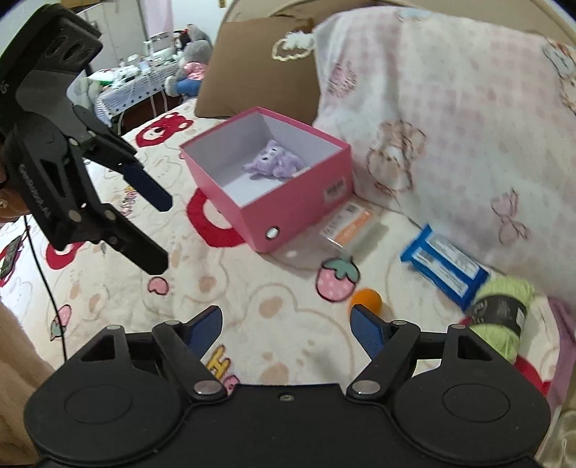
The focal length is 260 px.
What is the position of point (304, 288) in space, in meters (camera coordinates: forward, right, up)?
(0.370, 0.024, -0.054)

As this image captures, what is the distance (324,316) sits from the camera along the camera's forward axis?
13.22 inches

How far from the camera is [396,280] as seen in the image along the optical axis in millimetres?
347

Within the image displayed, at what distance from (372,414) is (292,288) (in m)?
0.326

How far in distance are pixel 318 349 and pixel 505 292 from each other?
0.238 metres

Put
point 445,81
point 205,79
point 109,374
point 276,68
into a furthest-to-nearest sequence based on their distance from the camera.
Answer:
point 205,79 > point 276,68 > point 445,81 > point 109,374

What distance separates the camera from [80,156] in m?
0.119

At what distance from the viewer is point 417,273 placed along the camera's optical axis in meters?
0.346

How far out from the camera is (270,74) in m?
0.587

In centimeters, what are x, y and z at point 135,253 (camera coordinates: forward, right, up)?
(13.5, -8.6, -0.3)

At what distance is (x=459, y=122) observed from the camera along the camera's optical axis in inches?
11.66

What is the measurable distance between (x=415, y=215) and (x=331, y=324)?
21.6 centimetres

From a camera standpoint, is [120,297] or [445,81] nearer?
[445,81]

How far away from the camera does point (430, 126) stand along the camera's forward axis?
13.18 inches

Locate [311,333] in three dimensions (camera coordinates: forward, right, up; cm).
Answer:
(32.2, 3.1, -10.6)

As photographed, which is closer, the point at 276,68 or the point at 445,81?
the point at 445,81

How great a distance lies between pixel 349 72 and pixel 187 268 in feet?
1.455

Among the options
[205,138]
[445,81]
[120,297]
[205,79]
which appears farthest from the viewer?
[205,79]

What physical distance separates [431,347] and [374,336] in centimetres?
2.9

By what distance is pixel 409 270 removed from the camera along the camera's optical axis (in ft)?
1.155

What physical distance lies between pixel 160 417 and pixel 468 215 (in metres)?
0.403

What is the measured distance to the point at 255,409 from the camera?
0.050 m

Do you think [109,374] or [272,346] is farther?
[272,346]
